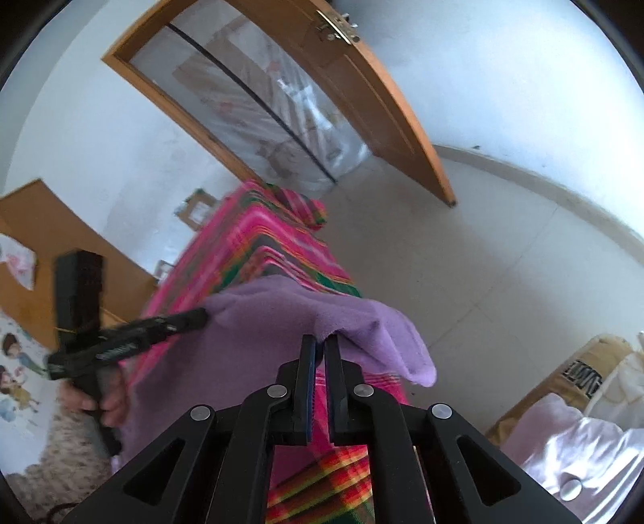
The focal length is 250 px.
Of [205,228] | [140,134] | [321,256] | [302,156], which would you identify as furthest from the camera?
[302,156]

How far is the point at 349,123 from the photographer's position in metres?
1.669

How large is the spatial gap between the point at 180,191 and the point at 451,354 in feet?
5.415

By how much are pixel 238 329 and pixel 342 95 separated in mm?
1517

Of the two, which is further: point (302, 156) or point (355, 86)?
point (302, 156)

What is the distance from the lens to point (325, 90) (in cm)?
139.0

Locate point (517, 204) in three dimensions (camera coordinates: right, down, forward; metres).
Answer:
(0.833, -0.308, 0.781)

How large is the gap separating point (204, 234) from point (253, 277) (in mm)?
438

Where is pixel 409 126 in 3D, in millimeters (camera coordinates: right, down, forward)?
(341, -573, 782)

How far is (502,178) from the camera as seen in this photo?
88.2 cm

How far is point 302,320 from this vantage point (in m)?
0.142

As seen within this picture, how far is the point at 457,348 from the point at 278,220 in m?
0.680

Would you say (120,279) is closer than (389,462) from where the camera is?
No

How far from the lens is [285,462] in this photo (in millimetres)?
107

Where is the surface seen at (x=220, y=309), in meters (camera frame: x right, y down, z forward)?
(-0.089, 0.029, 0.209)

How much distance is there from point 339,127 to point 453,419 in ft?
6.574

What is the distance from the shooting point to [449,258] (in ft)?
2.962

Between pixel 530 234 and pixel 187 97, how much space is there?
2106 millimetres

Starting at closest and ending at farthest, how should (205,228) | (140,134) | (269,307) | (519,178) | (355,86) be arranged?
(269,307) → (205,228) → (519,178) → (355,86) → (140,134)

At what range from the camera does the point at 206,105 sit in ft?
4.258

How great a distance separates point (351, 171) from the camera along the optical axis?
1852mm

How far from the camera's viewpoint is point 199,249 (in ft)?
1.775
